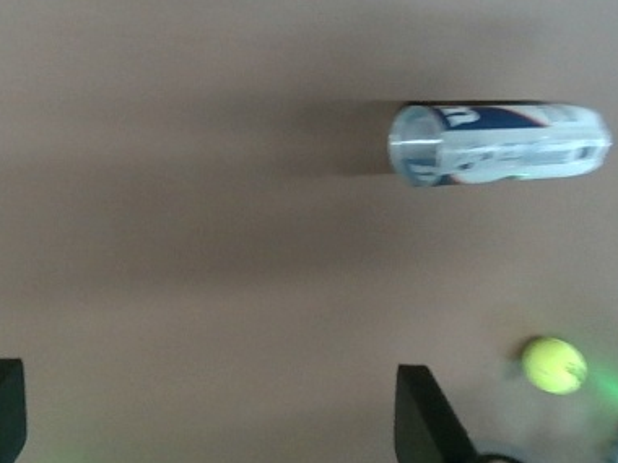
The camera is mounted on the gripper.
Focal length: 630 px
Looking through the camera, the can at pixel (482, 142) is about 55.6 centimetres away.
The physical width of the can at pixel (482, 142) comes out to 6.9 centimetres.
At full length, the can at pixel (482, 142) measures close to 21.3 centimetres.
